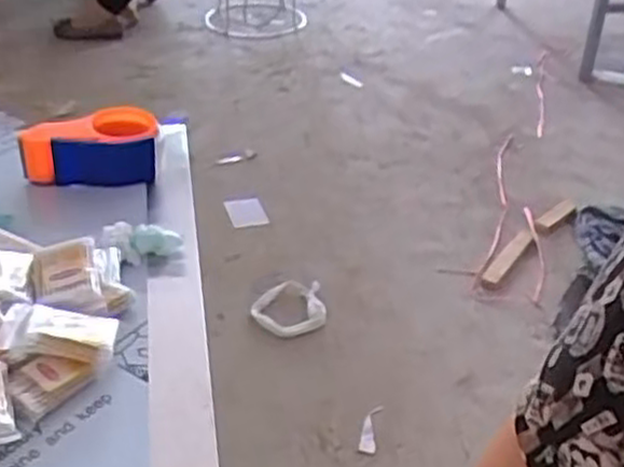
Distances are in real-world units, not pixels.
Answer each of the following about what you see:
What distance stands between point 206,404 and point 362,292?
0.922m

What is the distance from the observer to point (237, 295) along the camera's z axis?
1.539m

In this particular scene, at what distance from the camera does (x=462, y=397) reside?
1332 mm

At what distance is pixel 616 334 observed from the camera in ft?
0.878

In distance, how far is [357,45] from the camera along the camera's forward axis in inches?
107.68

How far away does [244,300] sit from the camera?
1.519m

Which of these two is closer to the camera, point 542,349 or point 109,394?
point 109,394

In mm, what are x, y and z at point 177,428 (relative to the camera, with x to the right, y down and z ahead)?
(-109, 158, 650)

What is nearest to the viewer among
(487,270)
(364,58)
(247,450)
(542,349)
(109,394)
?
(109,394)

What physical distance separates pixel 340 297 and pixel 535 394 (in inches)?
49.28

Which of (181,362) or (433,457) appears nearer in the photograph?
(181,362)

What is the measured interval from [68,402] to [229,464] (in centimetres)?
57.4

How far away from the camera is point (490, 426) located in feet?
4.257

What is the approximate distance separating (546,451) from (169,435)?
40.6cm

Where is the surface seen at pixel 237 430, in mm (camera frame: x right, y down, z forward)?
(-114, 304, 1233)

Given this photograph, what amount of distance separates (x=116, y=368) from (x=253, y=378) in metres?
0.658

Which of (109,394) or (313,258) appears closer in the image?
(109,394)

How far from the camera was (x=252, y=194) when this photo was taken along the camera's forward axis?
1.852 meters

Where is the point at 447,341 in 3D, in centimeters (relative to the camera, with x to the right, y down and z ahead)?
(24.7, 19.7, 146.2)

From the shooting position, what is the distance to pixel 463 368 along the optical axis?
1.390 m

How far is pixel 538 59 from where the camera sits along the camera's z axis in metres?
2.605

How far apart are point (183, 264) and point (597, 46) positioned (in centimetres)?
198.0

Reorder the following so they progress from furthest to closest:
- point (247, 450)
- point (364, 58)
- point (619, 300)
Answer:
point (364, 58) → point (247, 450) → point (619, 300)
